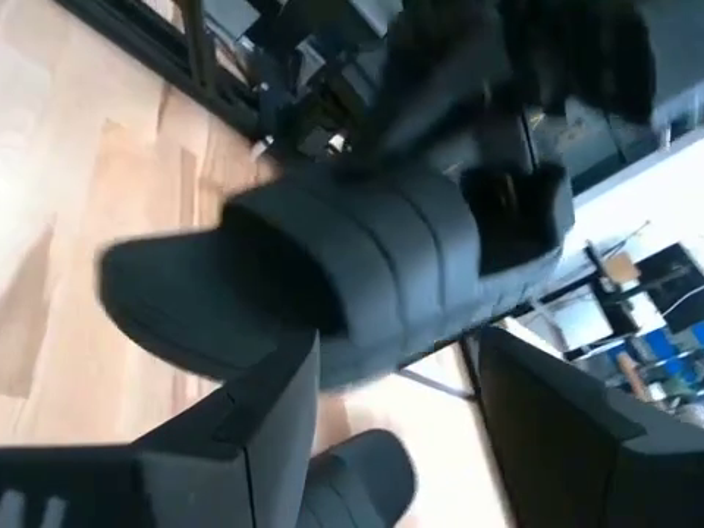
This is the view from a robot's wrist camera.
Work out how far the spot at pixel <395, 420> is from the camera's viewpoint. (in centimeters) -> 51.5 centimeters
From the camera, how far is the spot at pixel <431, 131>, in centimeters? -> 18.5 centimeters
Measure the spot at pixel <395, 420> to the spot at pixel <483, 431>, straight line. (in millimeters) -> 227 millimeters
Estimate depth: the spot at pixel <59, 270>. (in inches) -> 11.7 inches
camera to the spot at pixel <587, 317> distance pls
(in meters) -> 3.768 meters
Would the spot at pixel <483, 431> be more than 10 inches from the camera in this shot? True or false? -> true
